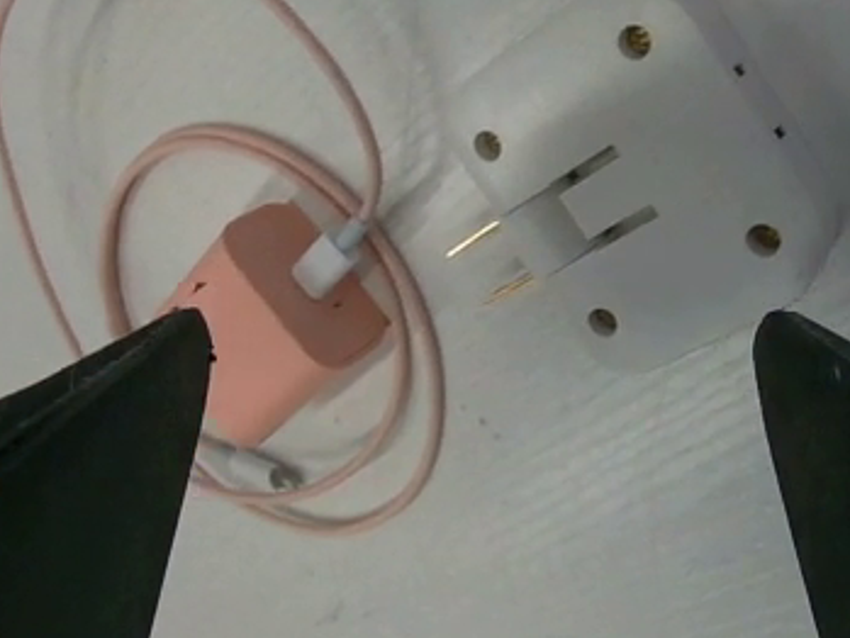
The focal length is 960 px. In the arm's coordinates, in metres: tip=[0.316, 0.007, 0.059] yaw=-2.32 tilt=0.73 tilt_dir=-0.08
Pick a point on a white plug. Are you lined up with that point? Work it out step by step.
White plug: pixel (639, 205)
Spot straight below the gripper: (577, 262)
Offset right in the image: about 0.011 m
Offset up in the image: about 0.013 m
Image right, in the arm's axes = (cos(yaw), sin(yaw)) = (cos(-2.32), sin(-2.32)) = (-0.681, -0.732)
Image up, in the arm's axes = (-sin(yaw), cos(yaw)) = (0.732, -0.681)
Move = offset right * image right + offset up * image up = 0.011 * (-0.681, -0.732) + 0.013 * (0.732, -0.681) = (0.002, -0.017) m
Target = tip + move = (0.316, 0.007) + (0.002, -0.017) = (0.318, -0.010) m
Length of the move = sqrt(0.002^2 + (-0.017)^2) = 0.017 m
Lined up (within 0.02 m)? 0.017 < 0.02, so yes
